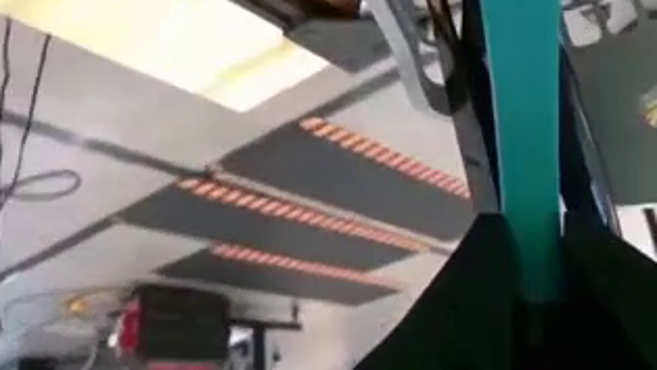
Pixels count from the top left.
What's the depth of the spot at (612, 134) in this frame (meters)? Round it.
Roughly 0.18 m.
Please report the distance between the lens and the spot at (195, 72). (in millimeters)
Roughly 466 mm.
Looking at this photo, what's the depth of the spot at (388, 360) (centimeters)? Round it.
Roughly 6 cm.
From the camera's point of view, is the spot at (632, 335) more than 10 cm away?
No.
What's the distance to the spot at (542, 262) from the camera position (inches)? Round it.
Roughly 3 in.
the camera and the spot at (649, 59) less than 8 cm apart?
No.
